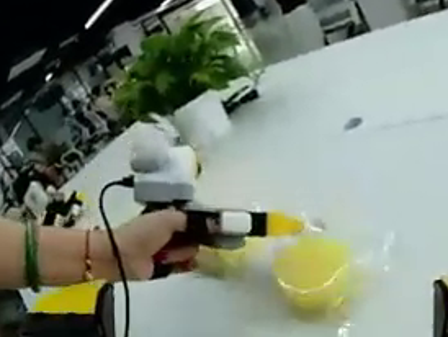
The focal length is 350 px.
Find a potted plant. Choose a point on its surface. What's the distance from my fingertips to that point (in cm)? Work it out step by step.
Where the fingertips would meet: pixel (302, 275), depth ≈ 12.8 cm
Potted plant: pixel (182, 66), depth ≈ 82.2 cm
Ahead = object depth - fingertip depth = 82.2 - 12.8 = 69.4 cm
Right of the fingertips ≈ -23.7 cm
Down from the fingertips ≈ -22.4 cm
Straight-line distance = √(ahead² + right² + down²) = √(69.4² + (-23.7)² + (-22.4)²) = 76.7 cm
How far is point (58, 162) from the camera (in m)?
4.931
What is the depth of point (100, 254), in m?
0.287
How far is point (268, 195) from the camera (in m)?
0.547
